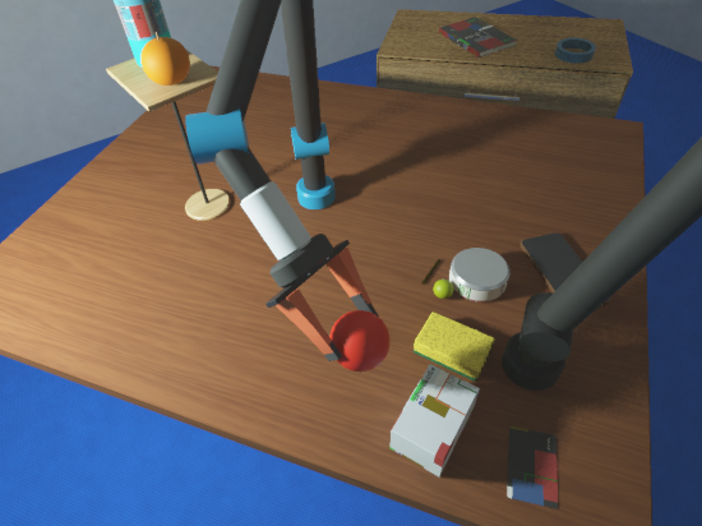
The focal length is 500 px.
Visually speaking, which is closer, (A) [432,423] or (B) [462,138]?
(A) [432,423]

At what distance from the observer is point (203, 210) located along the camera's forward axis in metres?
0.900

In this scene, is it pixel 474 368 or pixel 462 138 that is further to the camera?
pixel 462 138

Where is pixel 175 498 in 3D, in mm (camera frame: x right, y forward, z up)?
(-488, 1364, -655)

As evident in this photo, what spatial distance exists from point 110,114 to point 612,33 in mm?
2230

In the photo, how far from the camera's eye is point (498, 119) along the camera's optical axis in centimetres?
106.3

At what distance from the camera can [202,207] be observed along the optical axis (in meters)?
0.905

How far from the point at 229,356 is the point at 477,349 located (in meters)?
0.342

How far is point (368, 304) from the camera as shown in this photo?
23.27 inches

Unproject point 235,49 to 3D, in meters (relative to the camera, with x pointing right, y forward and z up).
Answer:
(-0.118, 0.509, 0.217)

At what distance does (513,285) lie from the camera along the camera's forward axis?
0.766m

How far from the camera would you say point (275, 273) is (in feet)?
1.742

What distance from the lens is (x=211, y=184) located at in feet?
3.152

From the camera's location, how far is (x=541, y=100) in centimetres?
142.1

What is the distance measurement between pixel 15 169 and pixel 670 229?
2817 millimetres

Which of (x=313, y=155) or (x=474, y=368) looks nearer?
(x=474, y=368)

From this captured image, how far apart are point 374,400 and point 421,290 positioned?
0.196m

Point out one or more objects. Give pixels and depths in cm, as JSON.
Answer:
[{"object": "can", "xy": [479, 275], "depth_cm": 73.7}, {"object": "card", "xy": [532, 467], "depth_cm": 58.4}, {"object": "sponge", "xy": [453, 346], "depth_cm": 66.6}, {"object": "box", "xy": [433, 419], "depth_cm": 57.2}]
